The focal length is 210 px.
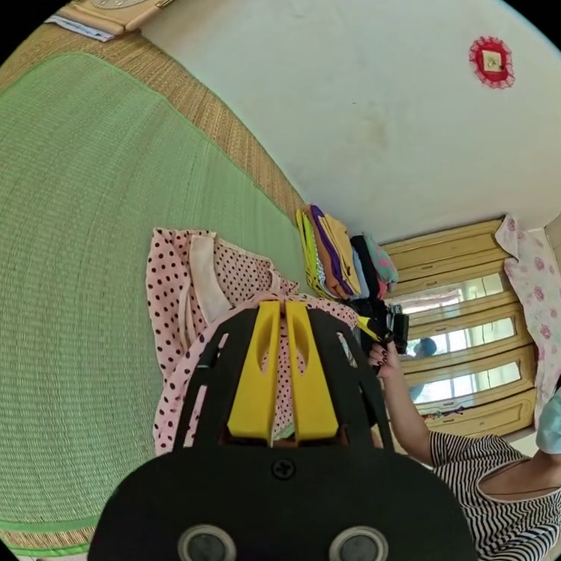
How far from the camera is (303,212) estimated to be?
0.976 meters

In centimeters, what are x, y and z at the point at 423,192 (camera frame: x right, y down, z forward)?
(88.3, -58.4, 109.7)

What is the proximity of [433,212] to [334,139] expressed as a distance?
1051mm

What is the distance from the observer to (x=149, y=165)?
0.308 meters

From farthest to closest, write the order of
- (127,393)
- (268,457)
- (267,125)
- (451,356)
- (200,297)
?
1. (451,356)
2. (267,125)
3. (200,297)
4. (127,393)
5. (268,457)

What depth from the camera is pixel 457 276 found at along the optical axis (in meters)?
1.354

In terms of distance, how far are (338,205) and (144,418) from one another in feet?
4.361

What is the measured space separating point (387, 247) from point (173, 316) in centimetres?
185.9

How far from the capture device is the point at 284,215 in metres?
0.826

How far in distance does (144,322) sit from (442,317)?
6.148ft

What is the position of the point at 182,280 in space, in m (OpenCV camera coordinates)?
(-0.153, -0.003, 0.311)

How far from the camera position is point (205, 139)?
18.31 inches

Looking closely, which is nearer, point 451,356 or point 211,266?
point 211,266

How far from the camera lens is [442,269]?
1.429m

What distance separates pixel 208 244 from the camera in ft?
1.287

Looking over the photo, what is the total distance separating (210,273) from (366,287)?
110.7 cm

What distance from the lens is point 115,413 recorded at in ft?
0.549

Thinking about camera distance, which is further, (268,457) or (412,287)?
(412,287)

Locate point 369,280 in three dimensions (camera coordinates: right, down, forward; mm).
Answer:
(559, -13, 1264)

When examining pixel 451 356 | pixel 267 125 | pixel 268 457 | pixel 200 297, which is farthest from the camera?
pixel 451 356

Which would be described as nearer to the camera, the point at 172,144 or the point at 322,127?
the point at 172,144

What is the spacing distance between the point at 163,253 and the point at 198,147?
1.037 ft

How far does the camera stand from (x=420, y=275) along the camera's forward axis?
1.508 metres
